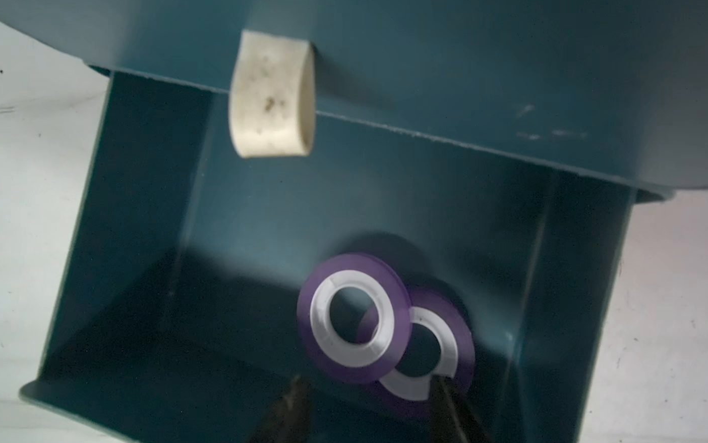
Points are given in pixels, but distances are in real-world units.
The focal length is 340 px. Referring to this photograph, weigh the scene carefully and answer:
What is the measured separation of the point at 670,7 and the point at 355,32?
1.65 inches

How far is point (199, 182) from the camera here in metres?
0.203

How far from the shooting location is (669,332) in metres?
0.206

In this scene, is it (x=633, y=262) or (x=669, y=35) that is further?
(x=633, y=262)

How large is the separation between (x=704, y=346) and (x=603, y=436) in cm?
8.1

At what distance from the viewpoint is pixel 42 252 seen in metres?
0.298

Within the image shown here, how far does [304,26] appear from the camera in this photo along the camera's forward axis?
2.32 inches

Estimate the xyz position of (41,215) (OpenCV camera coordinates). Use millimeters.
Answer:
(-263, -6, 301)

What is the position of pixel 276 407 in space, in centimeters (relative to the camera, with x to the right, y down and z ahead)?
(-1.8, 4.1, 8.4)

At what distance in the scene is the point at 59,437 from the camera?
28.6cm

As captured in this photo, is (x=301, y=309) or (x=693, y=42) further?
(x=301, y=309)

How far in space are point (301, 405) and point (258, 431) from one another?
0.014 metres

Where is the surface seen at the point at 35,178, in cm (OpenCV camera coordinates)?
(-27.3, -3.5, 30.4)

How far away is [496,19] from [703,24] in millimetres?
23

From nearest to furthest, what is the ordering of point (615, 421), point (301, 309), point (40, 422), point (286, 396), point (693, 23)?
point (693, 23) < point (286, 396) < point (301, 309) < point (615, 421) < point (40, 422)

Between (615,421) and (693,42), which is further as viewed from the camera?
(615,421)

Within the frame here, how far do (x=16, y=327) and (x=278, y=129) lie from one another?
1.202 feet

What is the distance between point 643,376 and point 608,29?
252 millimetres

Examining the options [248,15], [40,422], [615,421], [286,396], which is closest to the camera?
[248,15]

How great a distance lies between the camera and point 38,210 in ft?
0.990

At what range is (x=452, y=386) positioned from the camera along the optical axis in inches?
3.49

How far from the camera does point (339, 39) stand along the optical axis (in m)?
0.060

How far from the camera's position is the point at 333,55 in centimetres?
6.6
